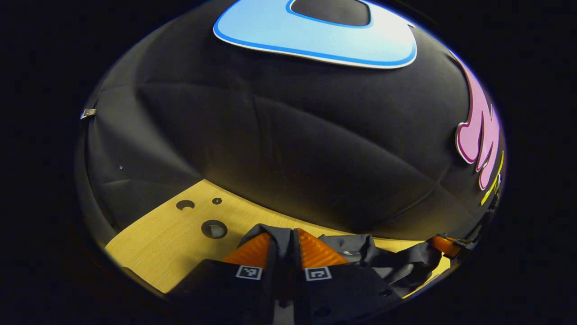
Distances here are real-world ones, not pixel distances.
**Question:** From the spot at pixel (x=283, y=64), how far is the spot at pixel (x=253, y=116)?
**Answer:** 3.3 inches

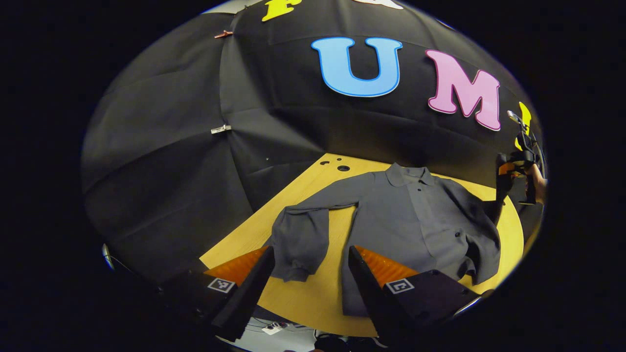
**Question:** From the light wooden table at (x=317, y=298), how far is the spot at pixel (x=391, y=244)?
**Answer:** 8.1 inches

